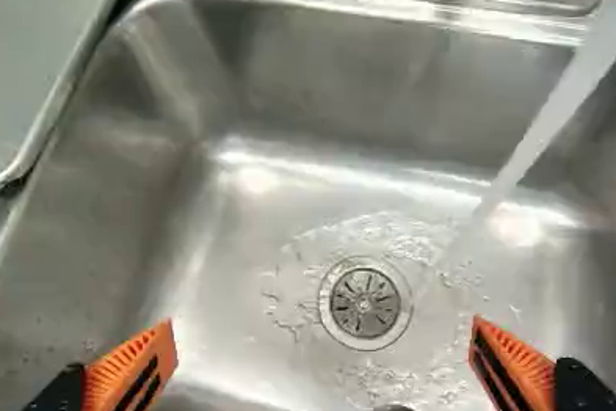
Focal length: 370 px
Looking at the picture, what's the actual width of the drain at (362, 294) (mm)?
About 108 mm
